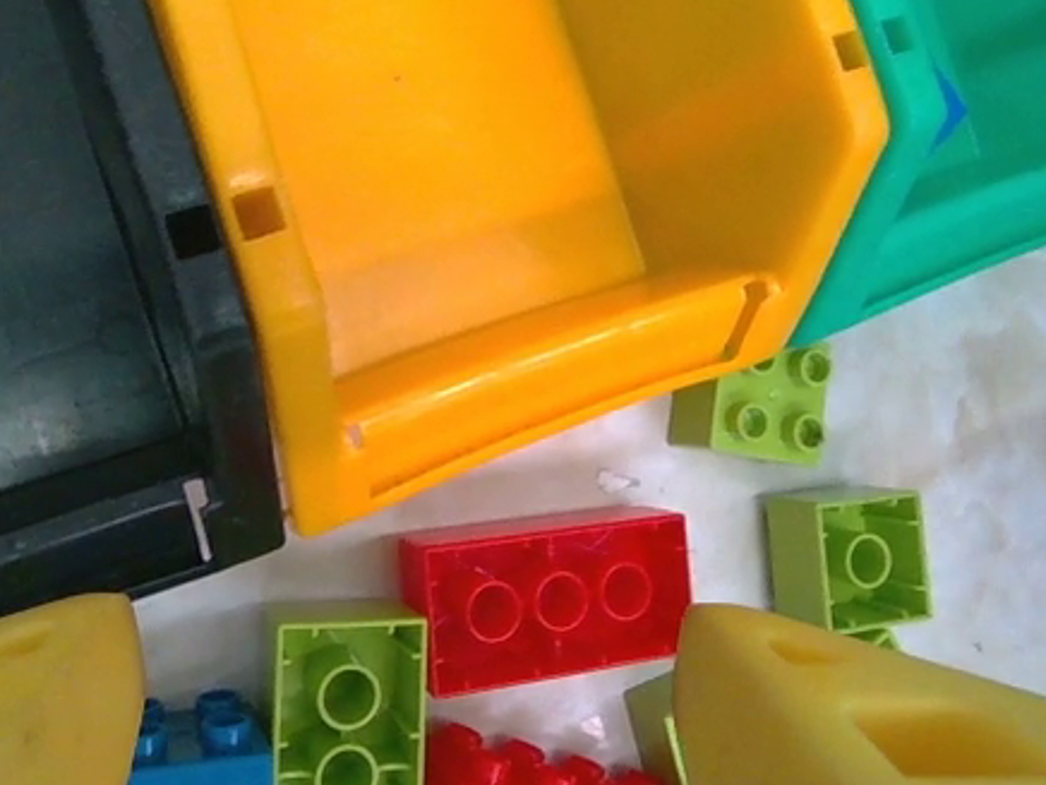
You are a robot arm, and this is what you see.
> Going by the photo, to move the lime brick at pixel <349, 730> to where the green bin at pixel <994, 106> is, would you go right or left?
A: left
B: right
B
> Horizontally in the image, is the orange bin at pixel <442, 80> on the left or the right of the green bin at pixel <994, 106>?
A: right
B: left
B
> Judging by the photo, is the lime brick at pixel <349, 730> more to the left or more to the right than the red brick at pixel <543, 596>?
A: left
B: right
A
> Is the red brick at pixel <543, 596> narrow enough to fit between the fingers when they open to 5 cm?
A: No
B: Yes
B
